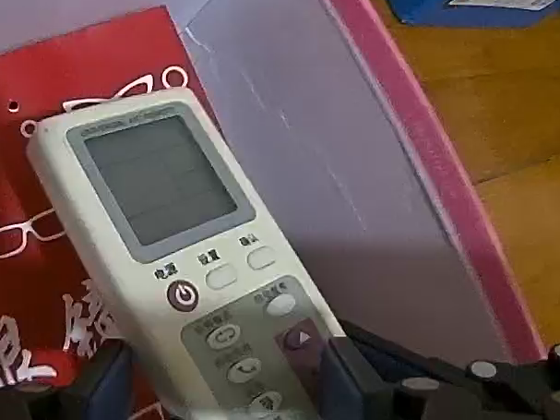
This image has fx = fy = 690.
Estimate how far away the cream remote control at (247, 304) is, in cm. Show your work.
True size ≈ 4.4 cm
Edges: (143, 366), (305, 271)
Size in pixels = √((305 - 143)² + (366 - 271)²) = 188 px
Distance from the camera = focal length × true size / size in pixels = 690 × 4.4 / 188 = 16.1 cm
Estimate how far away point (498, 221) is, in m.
0.412
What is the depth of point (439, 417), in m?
0.089
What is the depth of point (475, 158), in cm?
42.2
